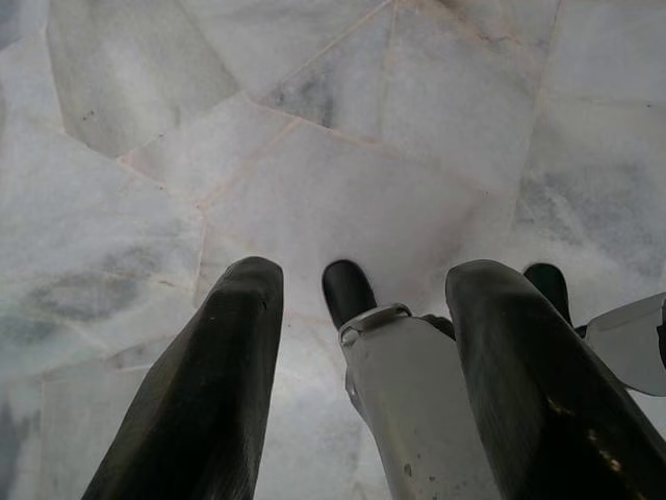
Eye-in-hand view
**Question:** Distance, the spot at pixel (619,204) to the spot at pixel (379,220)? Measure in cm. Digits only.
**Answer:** 38.3

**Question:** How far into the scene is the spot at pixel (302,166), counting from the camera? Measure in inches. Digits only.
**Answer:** 26.1

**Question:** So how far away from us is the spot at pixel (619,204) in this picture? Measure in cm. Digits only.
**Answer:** 67.4

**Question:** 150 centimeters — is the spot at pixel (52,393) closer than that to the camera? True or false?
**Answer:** true

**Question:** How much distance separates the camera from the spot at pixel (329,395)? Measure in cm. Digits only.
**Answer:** 68.2

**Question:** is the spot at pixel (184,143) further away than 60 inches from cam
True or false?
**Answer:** false

